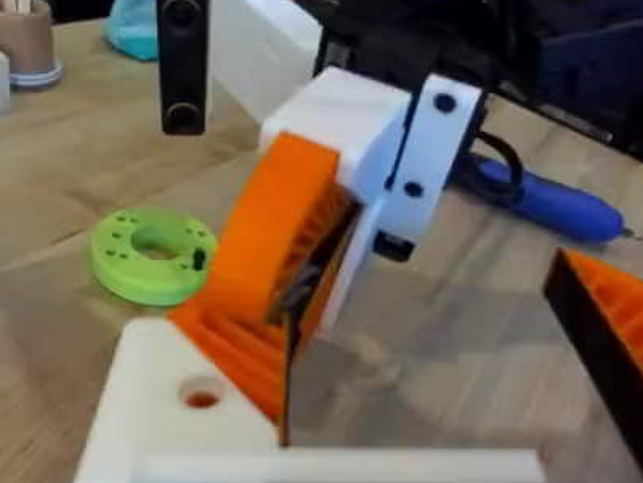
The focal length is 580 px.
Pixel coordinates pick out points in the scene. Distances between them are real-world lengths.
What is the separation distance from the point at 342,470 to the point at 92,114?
0.527 meters

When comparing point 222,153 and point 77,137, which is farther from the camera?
point 222,153

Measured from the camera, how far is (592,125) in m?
1.650

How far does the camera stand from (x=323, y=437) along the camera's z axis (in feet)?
1.098

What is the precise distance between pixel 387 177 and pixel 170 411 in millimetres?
137

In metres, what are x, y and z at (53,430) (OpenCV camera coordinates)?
(-0.136, 0.096, 0.285)

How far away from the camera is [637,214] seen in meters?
0.726

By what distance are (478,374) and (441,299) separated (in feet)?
0.248

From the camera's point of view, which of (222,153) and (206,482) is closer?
(206,482)

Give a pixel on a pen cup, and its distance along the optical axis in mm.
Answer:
[24,32], 513 mm

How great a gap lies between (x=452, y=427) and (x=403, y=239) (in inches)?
6.85

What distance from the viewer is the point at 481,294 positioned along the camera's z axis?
498 millimetres

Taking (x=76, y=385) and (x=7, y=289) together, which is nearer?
(x=76, y=385)

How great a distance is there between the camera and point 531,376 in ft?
1.422

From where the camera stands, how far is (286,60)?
0.251 meters

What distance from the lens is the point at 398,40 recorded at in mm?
202

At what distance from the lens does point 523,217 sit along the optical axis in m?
0.631

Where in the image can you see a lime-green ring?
(153,257)

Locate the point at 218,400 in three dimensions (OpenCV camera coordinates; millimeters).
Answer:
(-19, 30, 109)
